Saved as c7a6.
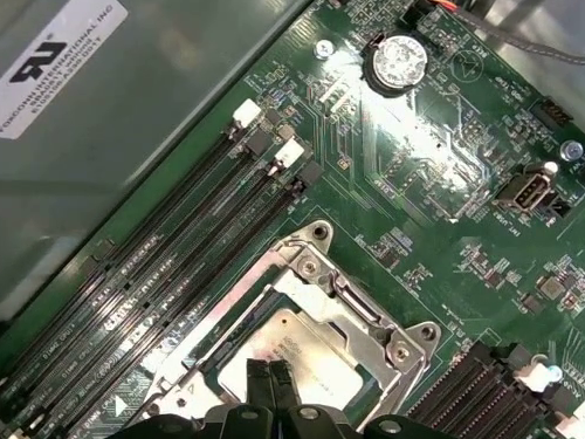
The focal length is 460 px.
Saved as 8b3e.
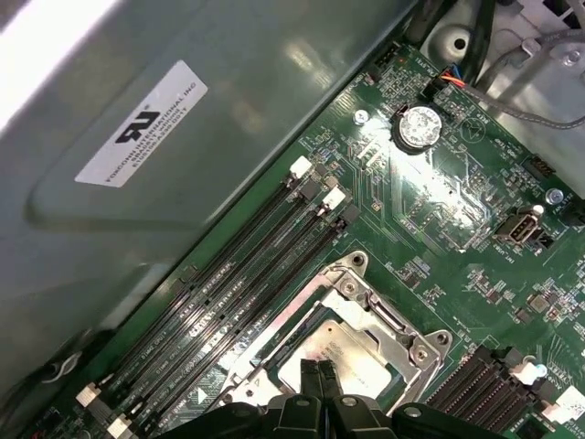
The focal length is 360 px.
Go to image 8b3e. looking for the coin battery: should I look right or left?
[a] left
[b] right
b
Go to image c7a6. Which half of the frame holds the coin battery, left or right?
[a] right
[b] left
a
